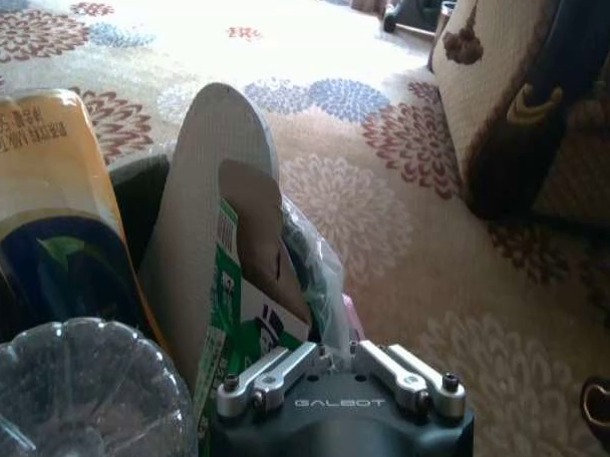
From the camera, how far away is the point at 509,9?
82.2 cm

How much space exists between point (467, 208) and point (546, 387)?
45.9 centimetres

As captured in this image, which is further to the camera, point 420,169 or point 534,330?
point 420,169

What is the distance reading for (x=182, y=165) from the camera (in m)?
0.22

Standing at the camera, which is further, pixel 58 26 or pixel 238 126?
pixel 58 26

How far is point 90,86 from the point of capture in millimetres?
1201

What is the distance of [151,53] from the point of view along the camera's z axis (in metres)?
1.48

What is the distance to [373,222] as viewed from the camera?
2.930 ft

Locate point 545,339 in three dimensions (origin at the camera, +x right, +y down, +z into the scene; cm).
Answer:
(53.4, 18.5, 70.5)

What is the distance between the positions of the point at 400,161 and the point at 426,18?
158.4 centimetres

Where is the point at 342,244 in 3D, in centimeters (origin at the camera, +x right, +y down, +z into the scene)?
(9.6, 3.0, 82.4)

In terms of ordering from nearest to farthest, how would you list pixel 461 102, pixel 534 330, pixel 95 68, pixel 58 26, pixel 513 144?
pixel 534 330
pixel 513 144
pixel 461 102
pixel 95 68
pixel 58 26

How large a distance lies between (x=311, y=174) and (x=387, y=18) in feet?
5.52

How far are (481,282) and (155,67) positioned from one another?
1.35m

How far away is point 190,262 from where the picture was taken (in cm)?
21.7

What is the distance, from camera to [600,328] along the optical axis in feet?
2.44

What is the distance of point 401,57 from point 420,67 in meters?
0.14

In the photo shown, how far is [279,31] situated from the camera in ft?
6.27

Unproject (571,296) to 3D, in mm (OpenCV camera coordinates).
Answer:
(674, 129, 801)

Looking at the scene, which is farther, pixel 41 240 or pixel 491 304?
pixel 491 304

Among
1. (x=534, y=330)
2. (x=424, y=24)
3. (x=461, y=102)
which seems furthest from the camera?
(x=424, y=24)

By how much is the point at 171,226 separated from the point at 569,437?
28.34 inches

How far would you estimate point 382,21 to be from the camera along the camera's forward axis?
2402 mm
